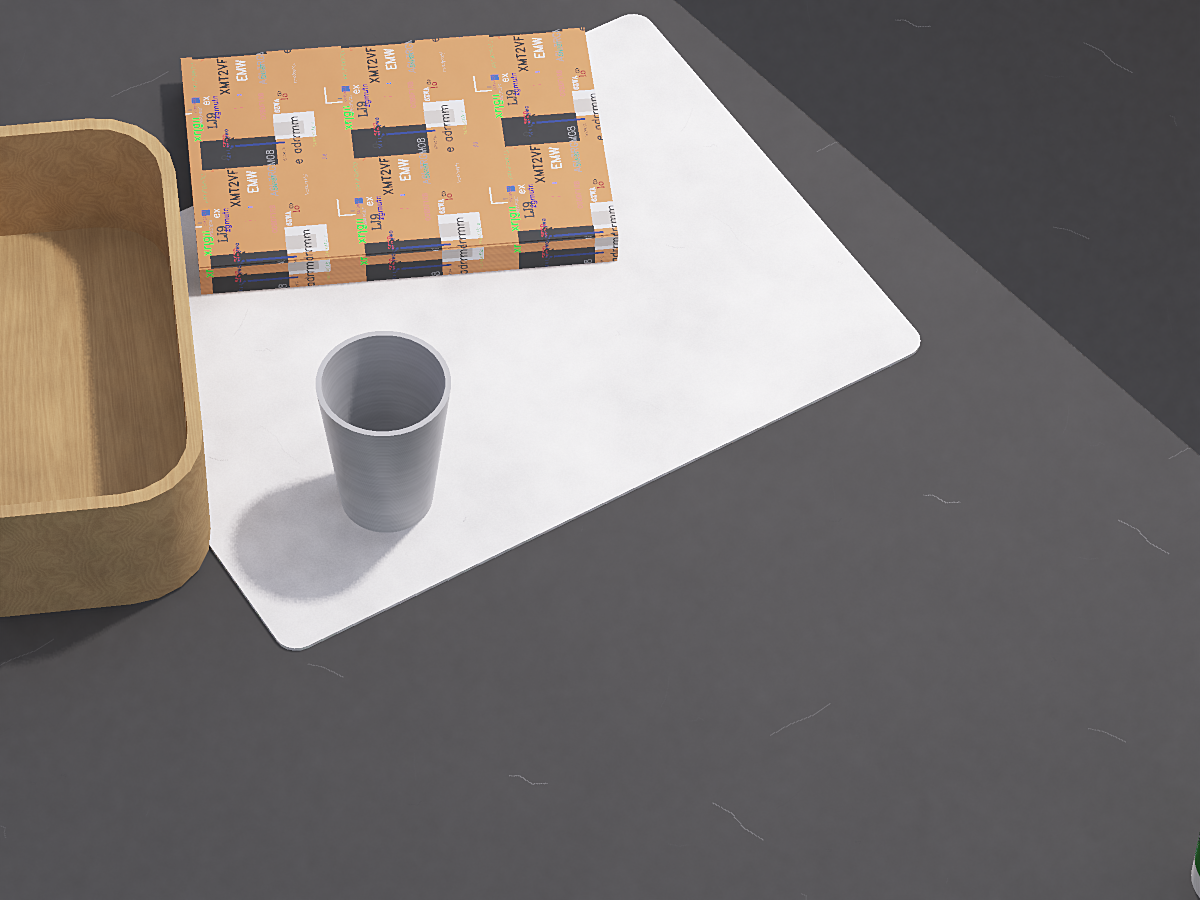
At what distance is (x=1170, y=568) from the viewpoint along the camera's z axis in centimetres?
236.1

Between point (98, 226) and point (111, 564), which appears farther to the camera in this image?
point (98, 226)

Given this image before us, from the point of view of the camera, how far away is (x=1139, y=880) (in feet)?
7.353

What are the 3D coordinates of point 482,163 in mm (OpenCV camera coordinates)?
(-65, -158, 2495)

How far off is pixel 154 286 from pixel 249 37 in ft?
0.642

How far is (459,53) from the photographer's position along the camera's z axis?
100.24 inches

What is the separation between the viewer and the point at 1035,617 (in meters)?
2.340

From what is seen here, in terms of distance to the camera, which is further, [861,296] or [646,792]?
[861,296]

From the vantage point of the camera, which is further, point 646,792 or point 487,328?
point 487,328

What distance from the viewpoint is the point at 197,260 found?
2477 mm

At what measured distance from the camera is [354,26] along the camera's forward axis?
2.590 meters

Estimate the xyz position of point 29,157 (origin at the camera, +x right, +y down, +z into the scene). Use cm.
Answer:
(-30.6, -15.7, 243.5)

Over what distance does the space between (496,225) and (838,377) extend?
205 mm

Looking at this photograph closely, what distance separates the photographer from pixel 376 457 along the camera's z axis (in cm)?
230.1

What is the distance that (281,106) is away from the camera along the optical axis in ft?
8.264

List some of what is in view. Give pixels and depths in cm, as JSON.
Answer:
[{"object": "cup", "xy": [384, 425], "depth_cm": 237.0}]

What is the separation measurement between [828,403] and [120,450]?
0.377 meters

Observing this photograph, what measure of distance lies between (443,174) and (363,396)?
0.189 metres
